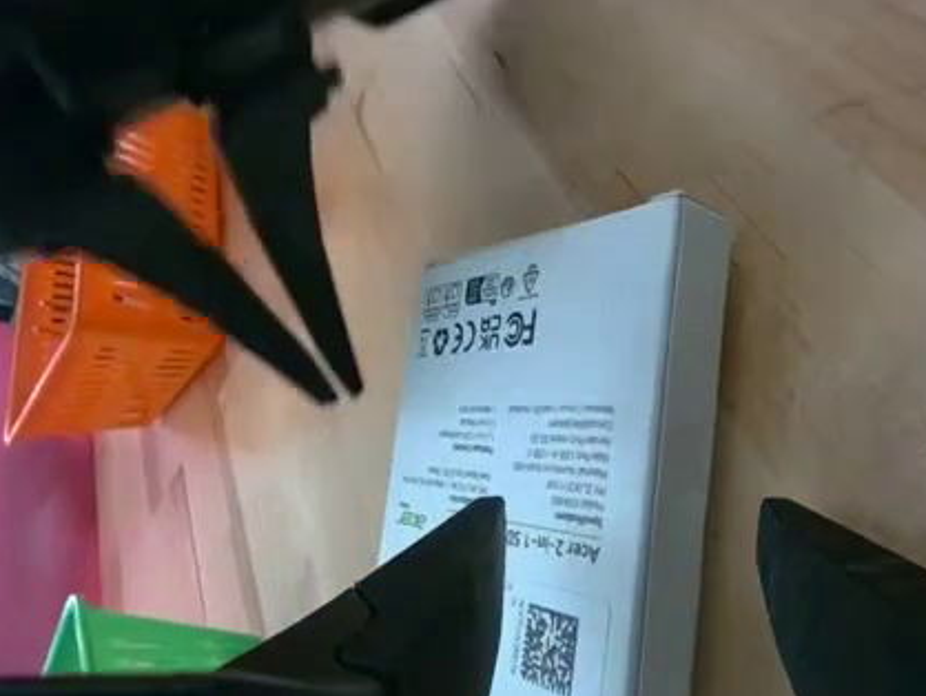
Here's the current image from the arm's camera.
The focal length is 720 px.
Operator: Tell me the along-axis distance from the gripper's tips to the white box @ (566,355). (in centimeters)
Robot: 1.9
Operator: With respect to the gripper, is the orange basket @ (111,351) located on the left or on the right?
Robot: left
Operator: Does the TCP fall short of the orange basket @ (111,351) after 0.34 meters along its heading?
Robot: No.
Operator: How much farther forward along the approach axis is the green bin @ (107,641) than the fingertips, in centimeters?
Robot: 6.2
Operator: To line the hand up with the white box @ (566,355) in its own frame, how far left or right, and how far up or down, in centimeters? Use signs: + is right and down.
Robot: (-1.1, -2.2)
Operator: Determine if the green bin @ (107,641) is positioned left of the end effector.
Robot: Yes.
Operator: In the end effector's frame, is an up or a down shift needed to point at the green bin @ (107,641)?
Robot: down
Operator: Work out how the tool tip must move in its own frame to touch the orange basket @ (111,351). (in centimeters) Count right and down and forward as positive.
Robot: (-19.1, 2.1, 17.4)
